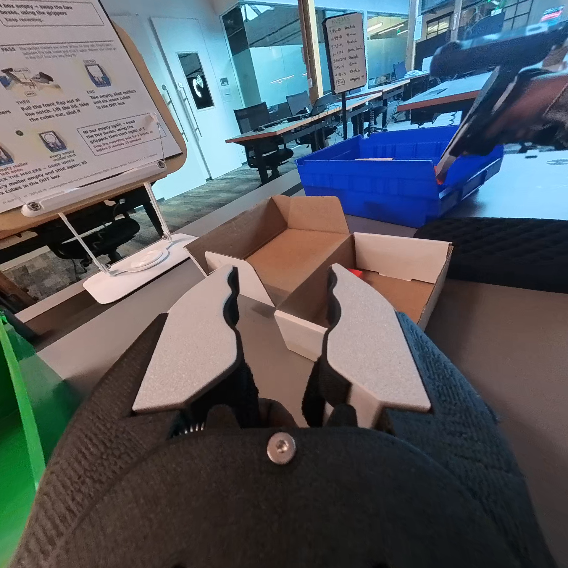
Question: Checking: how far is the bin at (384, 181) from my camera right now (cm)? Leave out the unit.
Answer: 36.3

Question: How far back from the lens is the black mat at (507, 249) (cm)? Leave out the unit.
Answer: 25.8

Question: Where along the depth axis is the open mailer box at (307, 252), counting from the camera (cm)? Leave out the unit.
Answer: 29.0

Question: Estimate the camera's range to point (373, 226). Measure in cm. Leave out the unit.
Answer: 40.9

